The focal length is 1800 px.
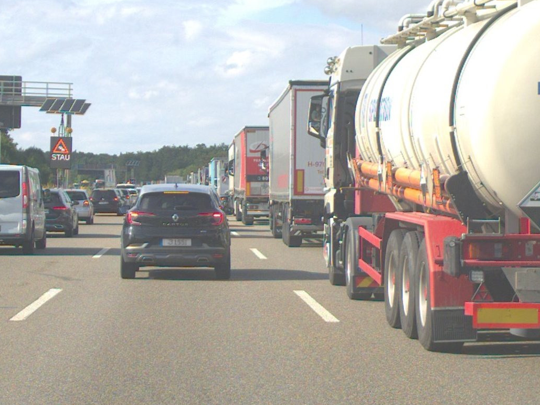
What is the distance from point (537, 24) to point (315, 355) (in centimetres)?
355

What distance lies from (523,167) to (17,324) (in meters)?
6.88

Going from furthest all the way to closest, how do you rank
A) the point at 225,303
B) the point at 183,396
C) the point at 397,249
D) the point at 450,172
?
the point at 225,303, the point at 397,249, the point at 450,172, the point at 183,396

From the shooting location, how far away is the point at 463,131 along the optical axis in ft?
49.9

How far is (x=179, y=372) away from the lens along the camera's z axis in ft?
47.9

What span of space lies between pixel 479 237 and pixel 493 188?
22.8 inches

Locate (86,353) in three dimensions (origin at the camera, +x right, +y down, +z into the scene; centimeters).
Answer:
(-164, 135, 1603)

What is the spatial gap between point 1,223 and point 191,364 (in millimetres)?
23719

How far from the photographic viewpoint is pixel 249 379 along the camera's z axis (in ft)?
47.1

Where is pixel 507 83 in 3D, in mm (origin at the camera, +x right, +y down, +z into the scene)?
(1939, -968, 14756)

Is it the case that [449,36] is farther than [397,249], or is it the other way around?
[449,36]

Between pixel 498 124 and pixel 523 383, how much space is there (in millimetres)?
2146

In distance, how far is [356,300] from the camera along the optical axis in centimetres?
2375

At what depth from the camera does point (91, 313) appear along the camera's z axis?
21187mm

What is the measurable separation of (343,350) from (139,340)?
2.11 m

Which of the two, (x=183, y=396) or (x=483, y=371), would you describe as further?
(x=483, y=371)

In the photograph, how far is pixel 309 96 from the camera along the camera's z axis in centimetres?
4213

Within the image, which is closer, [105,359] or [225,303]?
[105,359]

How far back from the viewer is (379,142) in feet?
80.6

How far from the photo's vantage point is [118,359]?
15.7 meters

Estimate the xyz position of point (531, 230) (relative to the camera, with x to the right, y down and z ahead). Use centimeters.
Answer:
(219, 23, 1509)

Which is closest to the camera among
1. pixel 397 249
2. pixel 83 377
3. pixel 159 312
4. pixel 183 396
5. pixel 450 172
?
pixel 183 396

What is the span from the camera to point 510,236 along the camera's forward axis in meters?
15.8
